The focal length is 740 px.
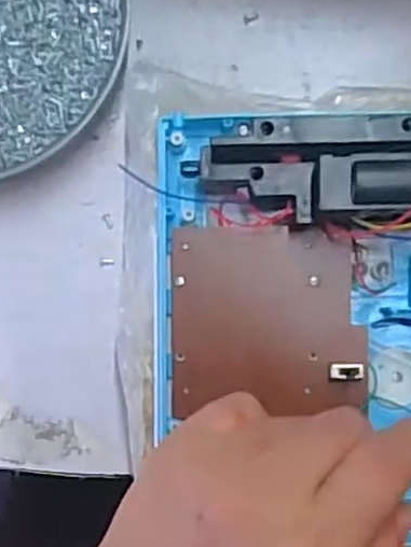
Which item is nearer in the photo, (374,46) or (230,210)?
(230,210)

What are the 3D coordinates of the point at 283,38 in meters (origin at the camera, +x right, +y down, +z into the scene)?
(0.033, -0.099, 0.339)

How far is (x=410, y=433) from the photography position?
23.5 centimetres

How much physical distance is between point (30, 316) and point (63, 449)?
0.200ft

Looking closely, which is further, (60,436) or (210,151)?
(60,436)

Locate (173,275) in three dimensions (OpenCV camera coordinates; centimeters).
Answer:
(-1.3, 0.1, 28.8)

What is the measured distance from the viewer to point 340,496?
0.216 m

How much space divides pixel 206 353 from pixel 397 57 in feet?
0.505

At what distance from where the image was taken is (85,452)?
1.049ft

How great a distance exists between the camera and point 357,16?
337 mm

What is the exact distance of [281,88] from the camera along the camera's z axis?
335 millimetres

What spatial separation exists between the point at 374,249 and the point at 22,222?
0.495 feet

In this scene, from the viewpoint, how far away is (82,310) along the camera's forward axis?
32.6 centimetres

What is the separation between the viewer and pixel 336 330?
283 mm

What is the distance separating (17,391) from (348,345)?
0.482 ft

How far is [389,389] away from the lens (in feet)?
0.943

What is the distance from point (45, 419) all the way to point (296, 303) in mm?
124

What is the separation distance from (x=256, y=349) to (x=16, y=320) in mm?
111

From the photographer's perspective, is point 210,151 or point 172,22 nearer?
point 210,151

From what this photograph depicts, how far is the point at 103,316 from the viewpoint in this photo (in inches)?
12.80

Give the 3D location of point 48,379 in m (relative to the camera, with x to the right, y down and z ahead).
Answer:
(-0.070, 0.047, 0.325)
